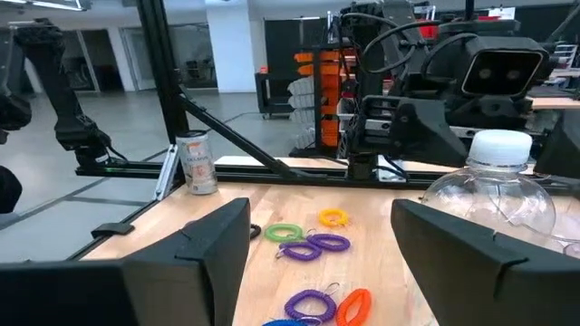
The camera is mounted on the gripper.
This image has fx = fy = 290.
range to the point at (540,278): 6 centimeters
camera range to the point at (143,273): 4 centimeters
estimated depth of the point at (469,262): 7 centimeters
depth to the point at (226,206): 10 centimeters
estimated depth of the point at (466,284): 8 centimeters
true distance the point at (349,220) to the point at (469,262): 49 centimeters
